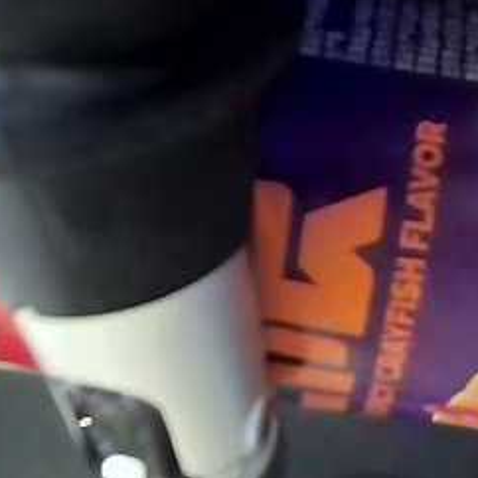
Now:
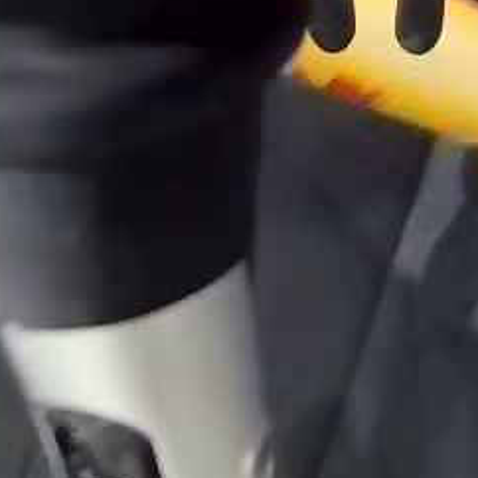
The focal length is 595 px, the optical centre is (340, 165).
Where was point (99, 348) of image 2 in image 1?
on the gripper
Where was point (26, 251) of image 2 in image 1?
on the gripper
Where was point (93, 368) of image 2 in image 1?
on the gripper
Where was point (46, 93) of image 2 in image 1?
on the gripper
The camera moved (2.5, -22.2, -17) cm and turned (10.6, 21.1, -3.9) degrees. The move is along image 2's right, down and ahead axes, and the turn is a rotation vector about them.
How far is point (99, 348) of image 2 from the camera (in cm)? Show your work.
In image 1: it moves with the camera, so can't triangulate
Estimated depth ≈ 9.8 cm
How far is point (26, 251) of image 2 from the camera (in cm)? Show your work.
In image 1: it moves with the camera, so can't triangulate
Estimated depth ≈ 8.2 cm
